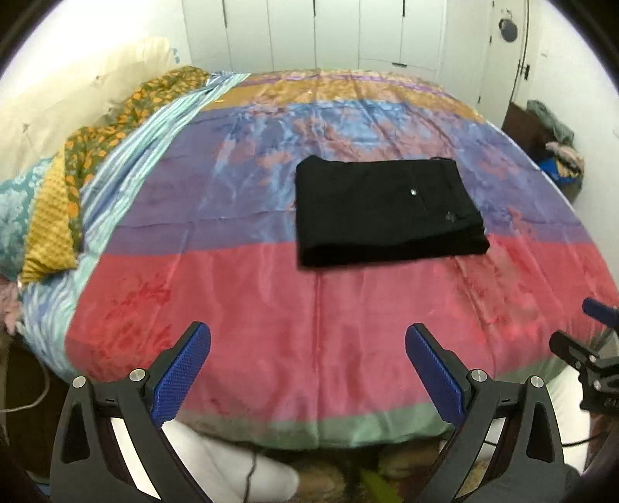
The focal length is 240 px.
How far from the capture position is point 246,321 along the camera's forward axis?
27.5 cm

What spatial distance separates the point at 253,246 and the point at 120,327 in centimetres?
24.5

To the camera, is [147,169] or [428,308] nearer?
[428,308]

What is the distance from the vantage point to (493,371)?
196mm

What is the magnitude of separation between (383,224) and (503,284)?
0.220 metres

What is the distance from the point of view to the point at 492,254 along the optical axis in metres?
0.314

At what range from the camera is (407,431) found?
0.193m

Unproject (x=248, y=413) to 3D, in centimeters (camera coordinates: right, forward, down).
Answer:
(-6.1, 20.7, 16.5)

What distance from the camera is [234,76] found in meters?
1.146

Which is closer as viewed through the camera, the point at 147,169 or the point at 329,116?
the point at 147,169

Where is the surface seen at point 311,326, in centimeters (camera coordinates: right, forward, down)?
(0.6, 26.8, 8.1)

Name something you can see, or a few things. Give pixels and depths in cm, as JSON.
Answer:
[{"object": "black pants", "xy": [387, 209], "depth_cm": 34.0}]

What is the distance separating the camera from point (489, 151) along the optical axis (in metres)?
0.512

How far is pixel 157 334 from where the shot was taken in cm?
25.9

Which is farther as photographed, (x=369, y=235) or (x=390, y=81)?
(x=390, y=81)

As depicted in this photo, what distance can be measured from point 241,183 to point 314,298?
0.286 metres

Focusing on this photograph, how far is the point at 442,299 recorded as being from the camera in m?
0.273

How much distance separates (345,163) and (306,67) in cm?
198.2
